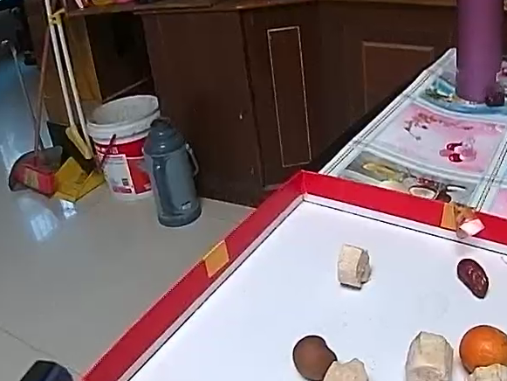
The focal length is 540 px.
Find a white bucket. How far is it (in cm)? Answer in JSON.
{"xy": [118, 128], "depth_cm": 187.3}
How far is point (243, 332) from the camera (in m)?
0.335
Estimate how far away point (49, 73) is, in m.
2.055
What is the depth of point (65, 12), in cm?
183.7
